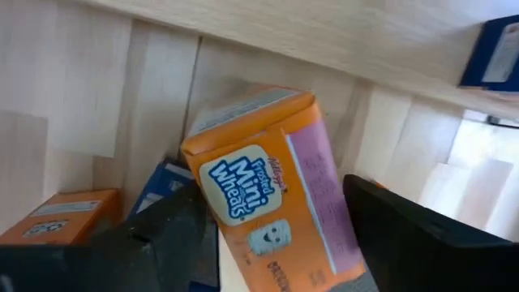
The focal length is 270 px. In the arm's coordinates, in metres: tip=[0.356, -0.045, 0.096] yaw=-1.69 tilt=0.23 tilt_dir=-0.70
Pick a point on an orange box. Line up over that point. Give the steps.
Orange box: at (76, 215)
Going straight down, the gripper lands at: (283, 190)
Error right in the picture ≈ -0.112 m
Error up in the picture ≈ -0.032 m
Picture right, in the arm's axes = (cos(yaw), sin(yaw)) = (cos(-1.69), sin(-1.69)) = (-0.119, -0.993)
Picture up, in the arm's axes = (-sin(yaw), cos(yaw)) = (0.993, -0.119)
Move = error right × picture right + error up × picture up = -0.112 × (-0.119, -0.993) + (-0.032) × (0.993, -0.119) = (-0.018, 0.115) m
Goal = tip + move = (0.356, -0.045) + (-0.018, 0.115) = (0.338, 0.070) m
Length of the move = √((-0.018)² + 0.115²) = 0.116 m
Already lined up (within 0.02 m)? 0.116 ≥ 0.02, so no
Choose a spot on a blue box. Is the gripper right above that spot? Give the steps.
Blue box: at (491, 75)
Going straight down, the gripper lands at: (283, 190)
Error right in the picture ≈ 0.127 m
Error up in the picture ≈ 0.051 m
Picture right, in the arm's axes = (cos(yaw), sin(yaw)) = (cos(-1.69), sin(-1.69)) = (-0.119, -0.993)
Picture up, in the arm's axes = (-sin(yaw), cos(yaw)) = (0.993, -0.119)
Move = error right × picture right + error up × picture up = 0.127 × (-0.119, -0.993) + 0.051 × (0.993, -0.119) = (0.036, -0.132) m
Goal = tip + move = (0.356, -0.045) + (0.036, -0.132) = (0.392, -0.177) m
Length of the move = √(0.036² + (-0.132)²) = 0.137 m
Lined up (within 0.02 m)? 0.137 ≥ 0.02, so no
